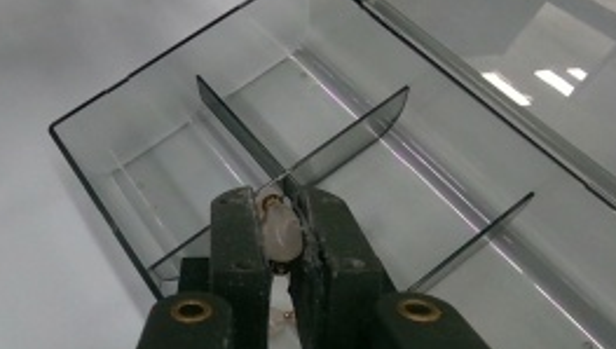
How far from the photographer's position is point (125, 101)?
0.190 metres

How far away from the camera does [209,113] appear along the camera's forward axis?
0.749 ft

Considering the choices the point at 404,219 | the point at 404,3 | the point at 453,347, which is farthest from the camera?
the point at 404,3

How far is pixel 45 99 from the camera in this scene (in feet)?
0.778

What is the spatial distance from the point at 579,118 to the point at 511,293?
0.083m

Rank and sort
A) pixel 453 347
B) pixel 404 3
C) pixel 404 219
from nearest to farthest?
pixel 453 347
pixel 404 219
pixel 404 3

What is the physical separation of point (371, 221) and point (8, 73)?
197mm

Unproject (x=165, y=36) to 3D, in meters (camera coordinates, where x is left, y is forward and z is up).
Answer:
(0.072, 0.253, 0.070)

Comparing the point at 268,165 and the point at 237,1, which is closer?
the point at 268,165

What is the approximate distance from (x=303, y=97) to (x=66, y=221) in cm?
11.7

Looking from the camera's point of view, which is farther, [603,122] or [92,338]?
[603,122]

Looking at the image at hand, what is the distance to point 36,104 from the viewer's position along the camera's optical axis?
0.236 metres

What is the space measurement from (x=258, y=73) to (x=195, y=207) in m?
0.072

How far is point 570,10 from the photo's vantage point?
253 mm

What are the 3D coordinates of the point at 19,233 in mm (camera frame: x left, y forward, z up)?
(124, 203, -25)

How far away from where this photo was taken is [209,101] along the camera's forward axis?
215mm

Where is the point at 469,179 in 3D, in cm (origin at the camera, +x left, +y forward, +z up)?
(-6.2, 20.9, -0.2)

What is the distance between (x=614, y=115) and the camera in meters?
0.224

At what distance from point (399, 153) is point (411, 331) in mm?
152

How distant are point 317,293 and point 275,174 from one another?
127 millimetres

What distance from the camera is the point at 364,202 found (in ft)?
0.673

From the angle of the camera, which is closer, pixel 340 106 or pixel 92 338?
pixel 92 338

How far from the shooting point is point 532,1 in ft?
0.840
